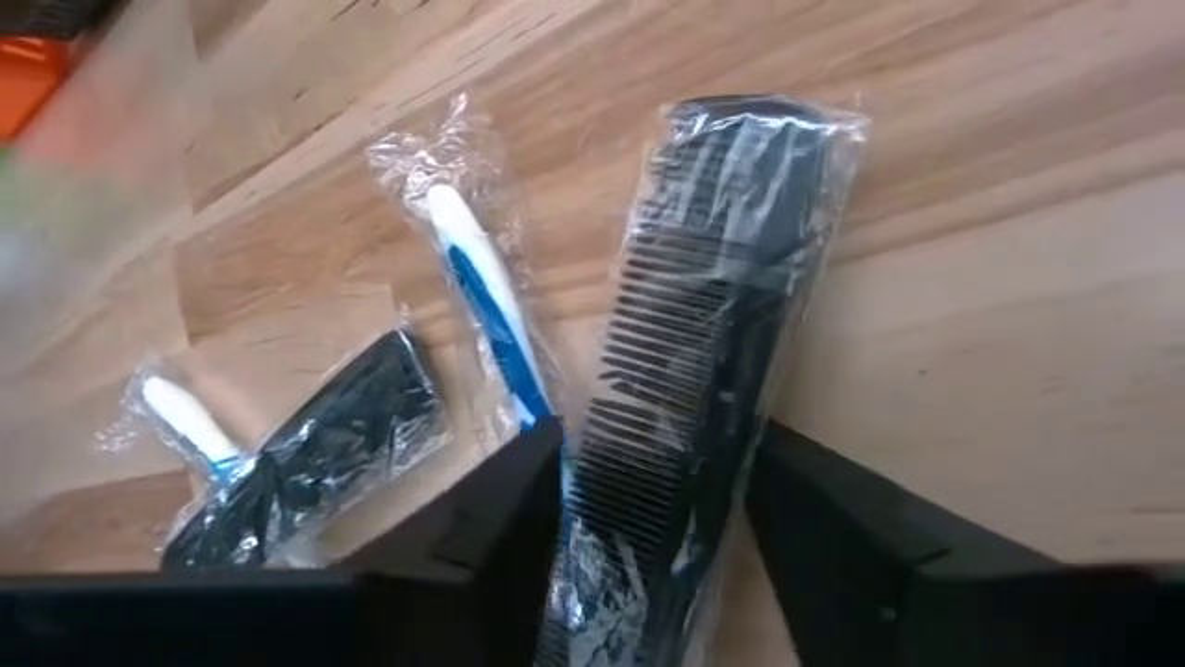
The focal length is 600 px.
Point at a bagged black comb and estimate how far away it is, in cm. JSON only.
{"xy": [750, 167], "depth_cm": 9.0}
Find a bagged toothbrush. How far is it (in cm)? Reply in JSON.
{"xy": [441, 167], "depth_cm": 15.1}
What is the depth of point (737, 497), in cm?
10.0
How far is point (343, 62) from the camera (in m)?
0.17
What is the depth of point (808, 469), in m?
0.08
